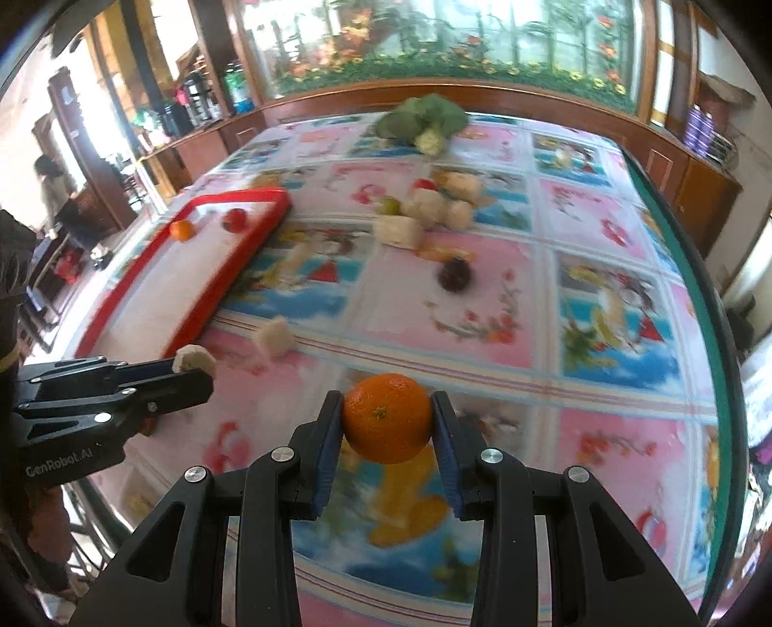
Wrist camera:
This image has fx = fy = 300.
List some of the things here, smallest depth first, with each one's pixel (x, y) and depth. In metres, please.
1. beige food cube: [189, 357]; 0.132 m
2. beige food cube: [275, 338]; 0.196 m
3. beige food cube: [402, 231]; 0.237 m
4. beige food cube: [428, 206]; 0.246 m
5. beige food cube: [460, 216]; 0.249 m
6. green fruit: [388, 205]; 0.265 m
7. red tomato: [419, 183]; 0.265 m
8. red and white tray: [163, 301]; 0.266 m
9. beige food cube: [467, 186]; 0.271 m
10. red tomato: [235, 220]; 0.292 m
11. green leafy vegetable: [426, 122]; 0.337 m

